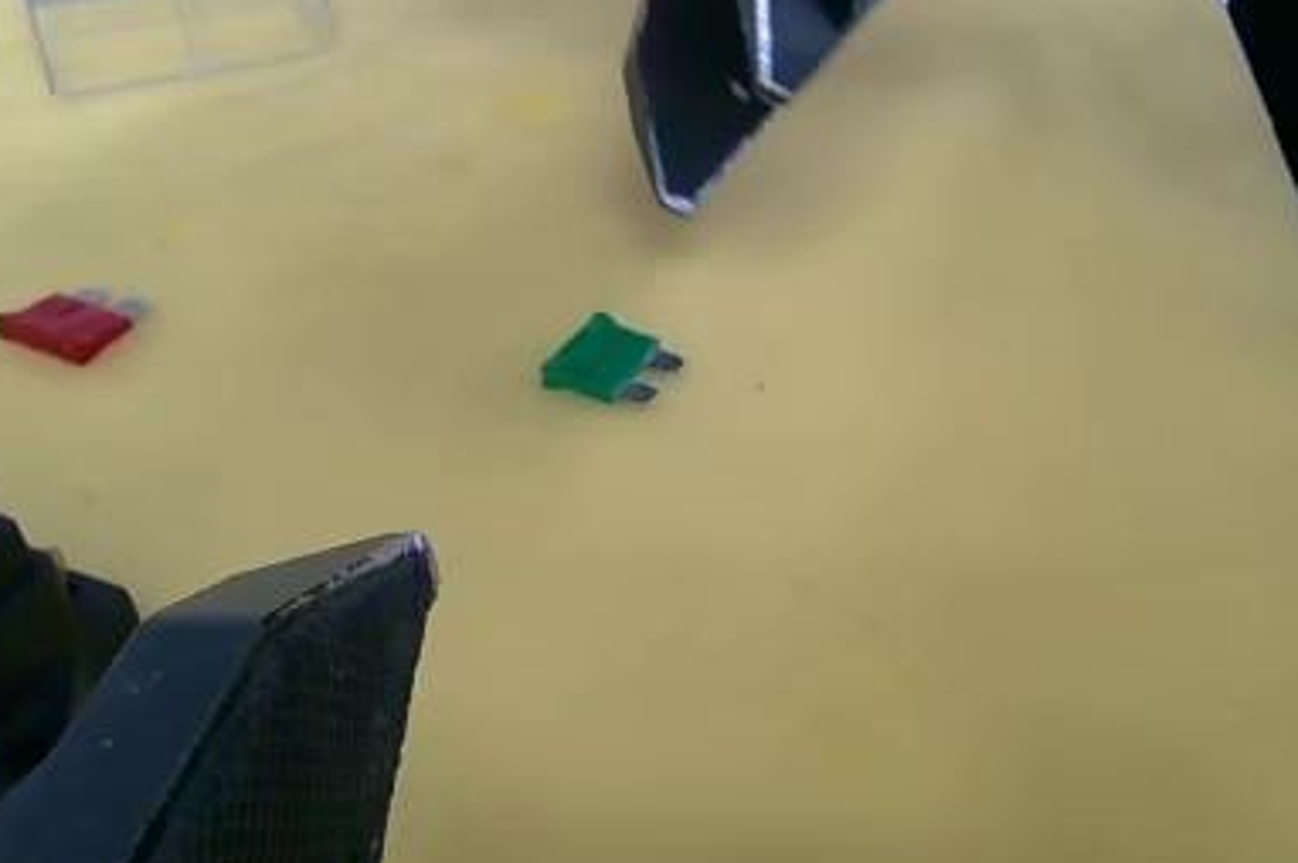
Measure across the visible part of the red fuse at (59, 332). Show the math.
Real size ≈ 2.1 cm
Edge pixels: (9, 342), (136, 317)
Size in pixels = √((136 - 9)² + (342 - 317)²) = 129 px
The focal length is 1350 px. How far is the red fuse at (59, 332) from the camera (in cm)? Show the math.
Depth = focal length × real size / size in pixels = 1350 × 2.1 / 129 = 22.0 cm
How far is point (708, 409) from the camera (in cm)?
21.5
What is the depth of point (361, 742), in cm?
8.4
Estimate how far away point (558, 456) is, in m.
0.205
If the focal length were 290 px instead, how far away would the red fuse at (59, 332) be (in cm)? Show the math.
Depth = focal length × real size / size in pixels = 290 × 2.1 / 129 = 4.7 cm
